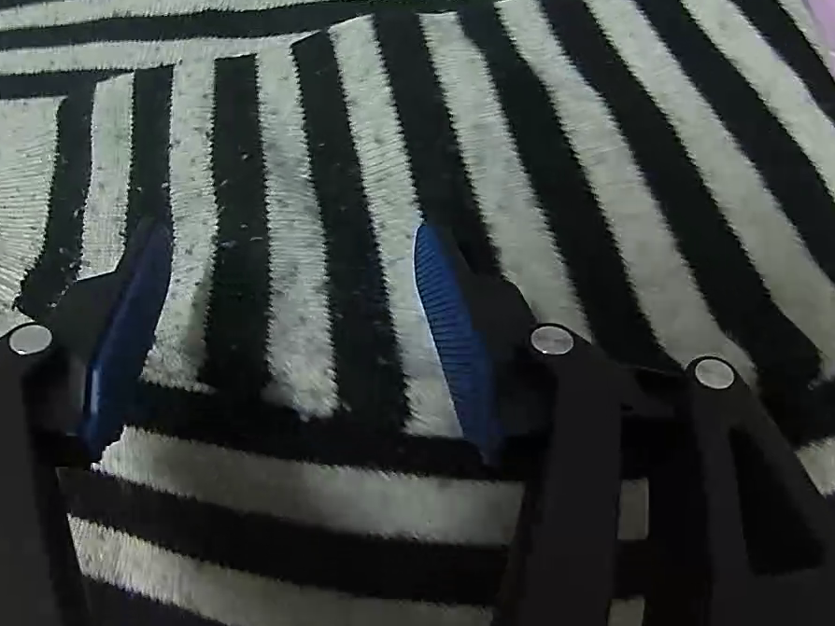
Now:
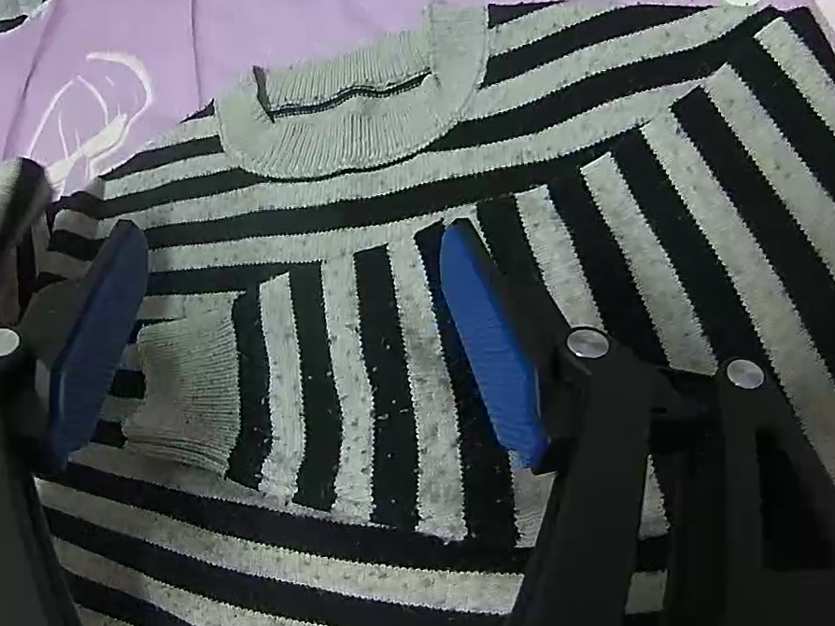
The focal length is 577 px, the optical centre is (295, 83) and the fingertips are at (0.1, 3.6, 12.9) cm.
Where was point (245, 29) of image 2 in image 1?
out of view
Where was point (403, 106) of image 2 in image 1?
out of view
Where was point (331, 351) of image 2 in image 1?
[171, 157]
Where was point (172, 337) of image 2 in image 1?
out of view
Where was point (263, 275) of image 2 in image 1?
[104, 76]
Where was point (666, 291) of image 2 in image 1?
[596, 130]
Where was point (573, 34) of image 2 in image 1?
out of view
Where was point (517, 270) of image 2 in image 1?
[417, 87]
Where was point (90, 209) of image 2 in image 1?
out of view
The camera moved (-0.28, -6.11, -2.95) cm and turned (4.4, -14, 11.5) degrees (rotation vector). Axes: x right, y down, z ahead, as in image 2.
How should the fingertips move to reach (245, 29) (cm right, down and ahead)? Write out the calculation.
Same point in image 1: out of view, so can't triangulate
Depth by eye ≈ 36.7 cm
Right of the camera = (x - centre x) * depth / focal length = (245 - 295) * 36.7 / 577 = -3.2 cm
Down from the camera = (y - centre y) * depth / focal length = (29 - 83) * 36.7 / 577 = -3.4 cm
Offset = (right, down, depth) - fingertips = (-3.2, -3.4, 36.7) - (0.1, 3.6, 12.9) = (-3.3, -7.0, 23.8) cm
Between the fingers? no
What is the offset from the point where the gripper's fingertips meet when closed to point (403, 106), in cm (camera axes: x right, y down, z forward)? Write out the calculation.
Same point in image 1: out of view, so can't triangulate
Depth by eye ≈ 26.7 cm
Right of the camera = (x - centre x) * depth / focal length = (403 - 295) * 26.7 / 577 = 5.0 cm
Down from the camera = (y - centre y) * depth / focal length = (106 - 83) * 26.7 / 577 = 1.1 cm
Offset = (right, down, depth) - fingertips = (5.0, 1.1, 26.7) - (0.1, 3.6, 12.9) = (4.9, -2.5, 13.8) cm
Between the fingers? no
